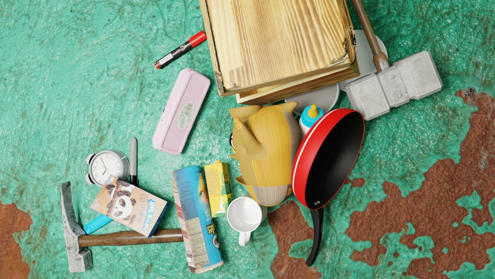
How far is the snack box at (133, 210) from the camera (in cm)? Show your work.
Edge pixels: (99, 191), (159, 221)
True size parallel to the image plane ≈ 15.4 cm
Apparent size = √((159 - 99)² + (221 - 191)²) = 67 px
Focal length ≈ 350 px
Distance from the camera = focal length · true size / apparent size = 350 · 15.4 / 67 = 80.4 cm
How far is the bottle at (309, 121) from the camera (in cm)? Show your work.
Edge pixels: (322, 110), (301, 136)
True size parallel to the image plane ≈ 6.9 cm
Apparent size = √((322 - 301)² + (136 - 110)²) = 33 px
Distance from the camera = focal length · true size / apparent size = 350 · 6.9 / 33 = 73.2 cm
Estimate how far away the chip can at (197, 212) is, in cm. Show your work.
Edge pixels: (183, 168), (207, 270)
True size parallel to the image plane ≈ 23.9 cm
Apparent size = √((207 - 183)² + (270 - 168)²) = 105 px
Distance from the camera = focal length · true size / apparent size = 350 · 23.9 / 105 = 79.7 cm
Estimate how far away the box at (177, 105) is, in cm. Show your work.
Edge pixels: (196, 71), (163, 151)
True size parallel to the image plane ≈ 20.5 cm
Apparent size = √((196 - 163)² + (151 - 71)²) = 87 px
Distance from the camera = focal length · true size / apparent size = 350 · 20.5 / 87 = 82.5 cm
